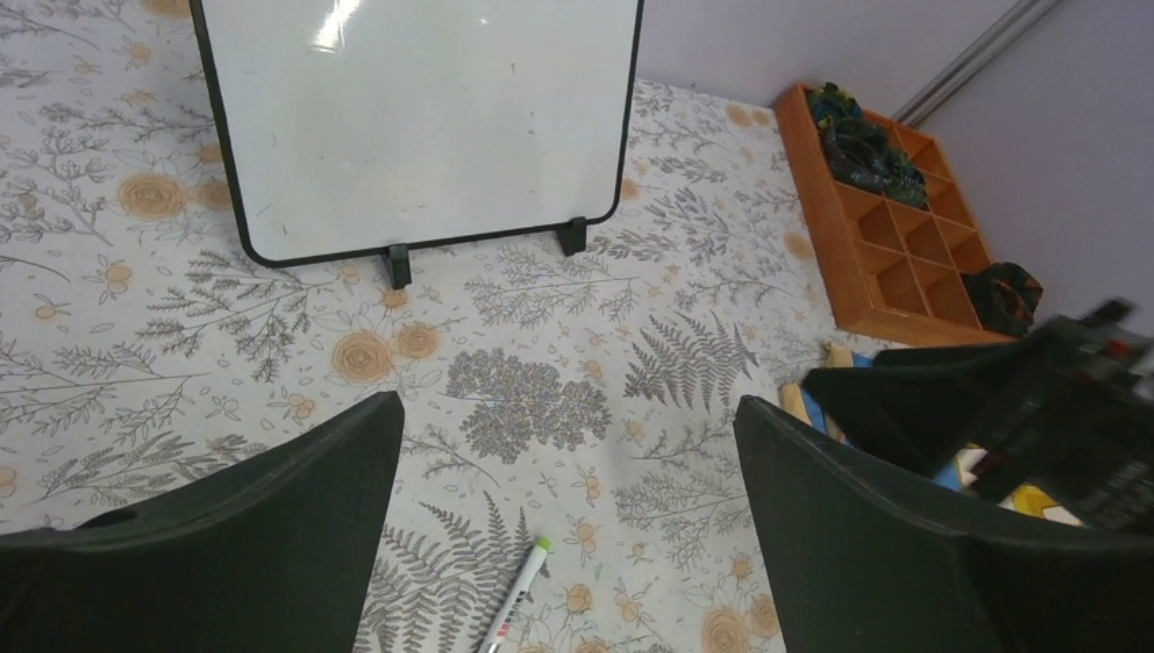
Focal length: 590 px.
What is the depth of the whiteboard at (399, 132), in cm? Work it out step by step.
Physical span ≈ 28.9 cm
Endpoints: (221, 132), (623, 132)
Span in the image = 623 - 221 = 402 px
Distance = focal length × physical span / span in the image = 590 × 28.9 / 402 = 42.4 cm
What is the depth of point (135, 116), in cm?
42.0
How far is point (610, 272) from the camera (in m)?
0.54
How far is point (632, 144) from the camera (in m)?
0.63
